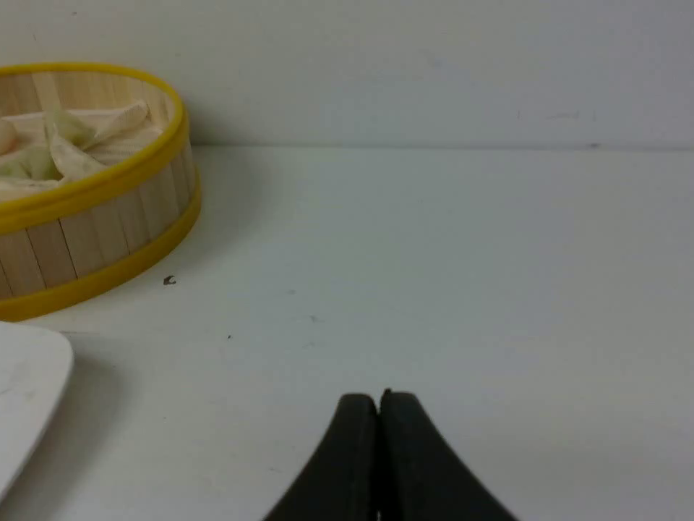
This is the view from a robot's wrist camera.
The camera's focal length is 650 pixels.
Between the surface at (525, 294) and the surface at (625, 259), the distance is 8.5 cm.
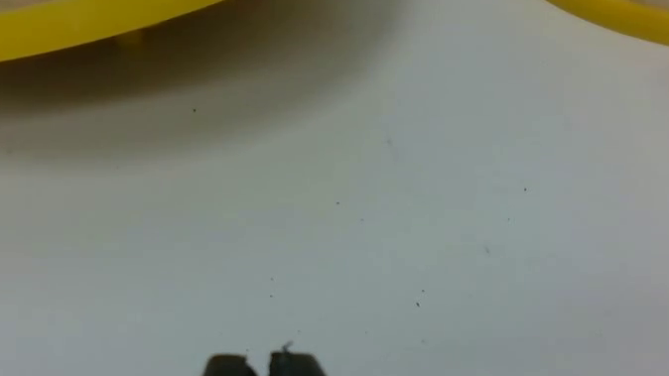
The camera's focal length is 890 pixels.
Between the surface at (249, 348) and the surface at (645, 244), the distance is 14.5 cm.
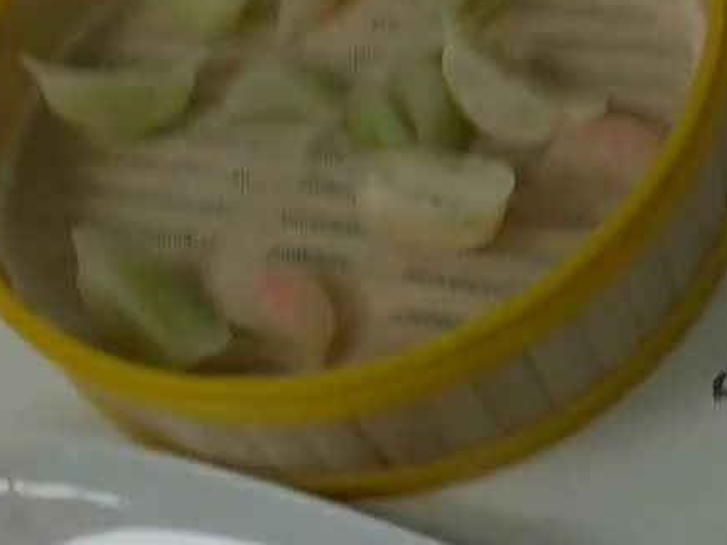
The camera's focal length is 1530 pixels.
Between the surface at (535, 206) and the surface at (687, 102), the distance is 6.1 cm.
